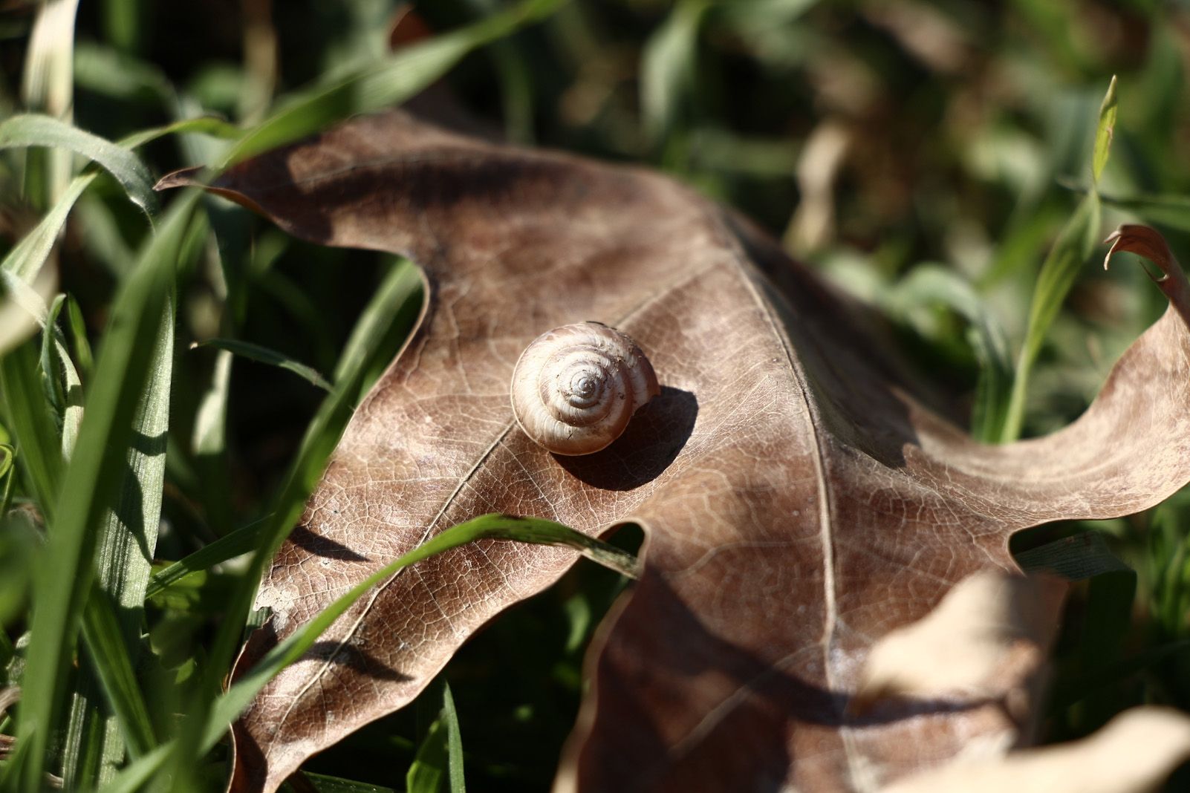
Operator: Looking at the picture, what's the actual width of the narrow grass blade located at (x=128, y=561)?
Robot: Around 0.2 in, I'd say.
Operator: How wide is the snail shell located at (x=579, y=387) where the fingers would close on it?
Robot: Maybe 0.4 in.
